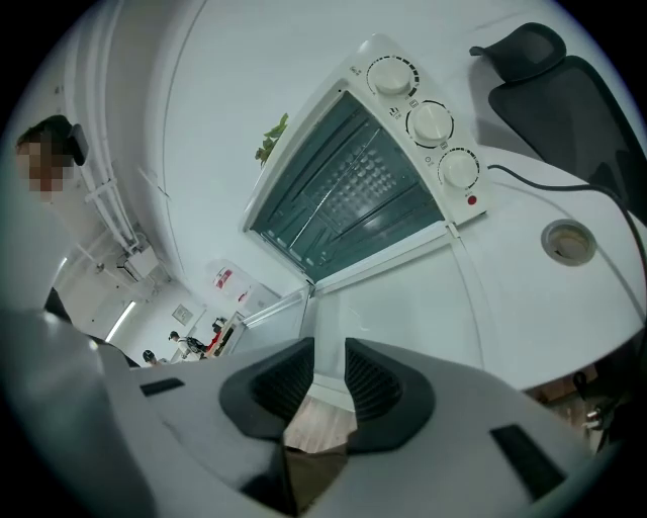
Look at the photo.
**Question:** Point (333, 134) and point (250, 281): which one is nearer to the camera? Reply in plain English.
**Answer:** In the comparison between point (333, 134) and point (250, 281), the closer to the camera is point (333, 134).

**Question:** What depth would a depth sensor at the camera report for point (432, 311), in metres? Reply in plain English.
**Answer:** In this image, the depth of point (432, 311) is roughly 0.152 m.

**Question:** Which one is deeper in the image, point (206, 273) or point (369, 289)? Reply in plain English.
**Answer:** Between point (369, 289) and point (206, 273), the one lying at greater depth is point (206, 273).

**Question:** How much farther into the scene does point (199, 264) lie than point (364, 289), in metres? Reply in plain English.
**Answer:** Taking point (364, 289) as the reference, point (199, 264) is farther away by 1.470 m.

